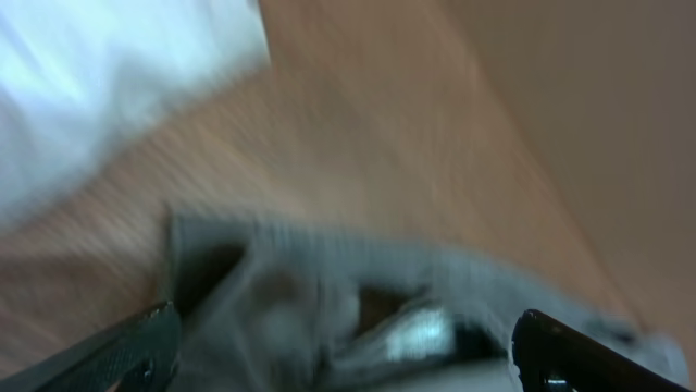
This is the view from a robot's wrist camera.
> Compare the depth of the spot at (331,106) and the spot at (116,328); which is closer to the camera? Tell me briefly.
Pretty sure it's the spot at (116,328).
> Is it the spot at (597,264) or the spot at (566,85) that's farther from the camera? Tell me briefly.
Farther: the spot at (597,264)
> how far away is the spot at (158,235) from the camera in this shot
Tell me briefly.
Around 17.2 cm.
